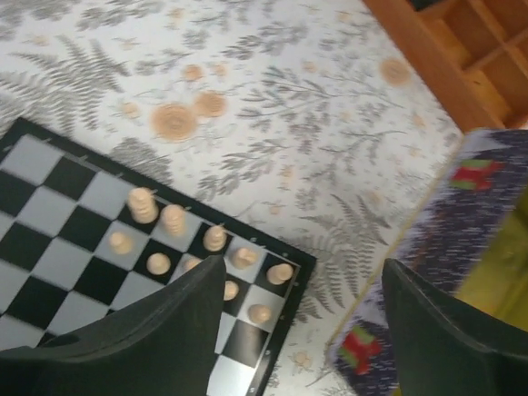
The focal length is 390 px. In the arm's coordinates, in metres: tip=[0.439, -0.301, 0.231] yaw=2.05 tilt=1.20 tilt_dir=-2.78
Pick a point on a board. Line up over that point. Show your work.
Board: pixel (26, 274)
Going straight down, the gripper lands at: (237, 305)
Offset right in the image ≈ -0.160 m
Offset up in the image ≈ 0.018 m
Image right, in the arm's axes = (cos(yaw), sin(yaw)) = (cos(2.05), sin(2.05)) = (-0.461, 0.887)
Image up, in the arm's axes = (-sin(yaw), cos(yaw)) = (-0.887, -0.461)
Move = offset right * image right + offset up * image up = -0.160 * (-0.461, 0.887) + 0.018 * (-0.887, -0.461) = (0.058, -0.150) m
New position = tip + move = (0.439, -0.301) + (0.058, -0.150) = (0.497, -0.451) m
Distance to move = sqrt(0.058^2 + (-0.150)^2) = 0.161 m
Lined up before moving (within 0.02 m)? 0.161 >= 0.02, so no
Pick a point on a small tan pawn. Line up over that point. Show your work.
Small tan pawn: pixel (281, 272)
Going straight down, the gripper lands at: (237, 305)
Offset right in the image ≈ 0.033 m
Offset up in the image ≈ 0.027 m
Image right, in the arm's axes = (cos(yaw), sin(yaw)) = (cos(2.05), sin(2.05)) = (-0.461, 0.887)
Image up, in the arm's axes = (-sin(yaw), cos(yaw)) = (-0.887, -0.461)
Move = offset right * image right + offset up * image up = 0.033 * (-0.461, 0.887) + 0.027 * (-0.887, -0.461) = (-0.039, 0.017) m
New position = tip + move = (0.439, -0.301) + (-0.039, 0.017) = (0.400, -0.284) m
Distance to move = sqrt((-0.039)^2 + 0.017^2) = 0.043 m
Lined up before moving (within 0.02 m)? 0.043 >= 0.02, so no
